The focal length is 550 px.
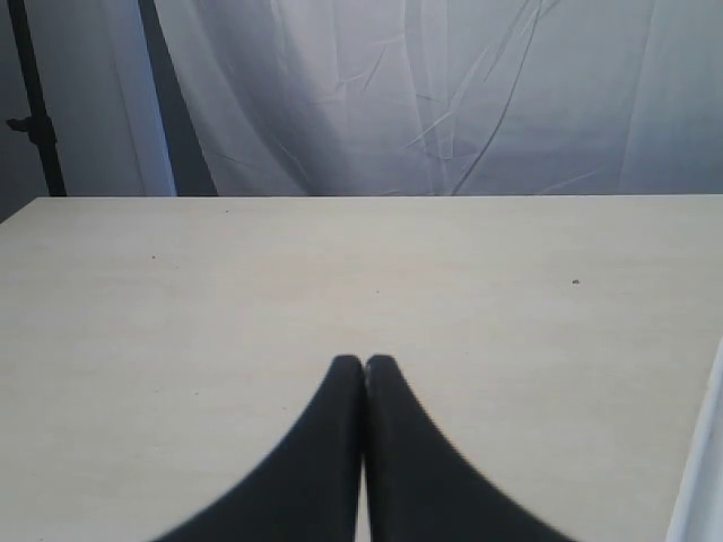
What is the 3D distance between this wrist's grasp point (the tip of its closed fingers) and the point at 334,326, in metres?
0.333

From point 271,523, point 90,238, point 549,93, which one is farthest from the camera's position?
point 549,93

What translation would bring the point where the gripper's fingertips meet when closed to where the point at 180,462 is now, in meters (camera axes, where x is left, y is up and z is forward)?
(0.110, -0.098, 0.217)

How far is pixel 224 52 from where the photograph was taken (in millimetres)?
787

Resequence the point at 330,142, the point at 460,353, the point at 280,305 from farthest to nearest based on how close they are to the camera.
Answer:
the point at 330,142 > the point at 280,305 > the point at 460,353

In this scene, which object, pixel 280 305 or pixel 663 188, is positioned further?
pixel 663 188

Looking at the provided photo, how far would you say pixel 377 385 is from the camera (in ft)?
0.328

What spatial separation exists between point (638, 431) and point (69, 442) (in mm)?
357

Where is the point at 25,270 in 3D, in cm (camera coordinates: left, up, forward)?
(32.1, -2.3, 53.9)

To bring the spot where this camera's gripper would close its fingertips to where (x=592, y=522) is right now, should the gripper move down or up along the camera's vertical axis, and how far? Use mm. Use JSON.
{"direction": "down", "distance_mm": 115}

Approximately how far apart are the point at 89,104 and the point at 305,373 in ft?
2.588

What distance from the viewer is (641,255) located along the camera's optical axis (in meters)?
0.538

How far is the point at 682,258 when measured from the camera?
1.744 feet

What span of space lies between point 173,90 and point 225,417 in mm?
693

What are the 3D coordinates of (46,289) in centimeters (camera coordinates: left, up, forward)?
(28.3, -4.0, 50.8)

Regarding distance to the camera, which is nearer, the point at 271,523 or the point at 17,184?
the point at 271,523

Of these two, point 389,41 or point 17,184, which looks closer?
point 389,41

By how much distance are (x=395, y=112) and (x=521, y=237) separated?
0.919 feet

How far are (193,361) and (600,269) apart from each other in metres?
0.367

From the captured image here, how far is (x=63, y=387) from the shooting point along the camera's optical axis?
395mm

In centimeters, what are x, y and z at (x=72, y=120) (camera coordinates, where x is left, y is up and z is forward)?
(50.2, 22.0, 98.2)

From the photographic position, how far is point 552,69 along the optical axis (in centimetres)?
70.0

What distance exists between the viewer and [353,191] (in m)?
0.835

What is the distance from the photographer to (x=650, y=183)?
750mm

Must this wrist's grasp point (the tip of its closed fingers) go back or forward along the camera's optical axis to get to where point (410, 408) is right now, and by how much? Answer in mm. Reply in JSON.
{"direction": "back", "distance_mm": 27}

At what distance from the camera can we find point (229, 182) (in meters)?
0.912

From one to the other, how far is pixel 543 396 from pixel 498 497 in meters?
0.336
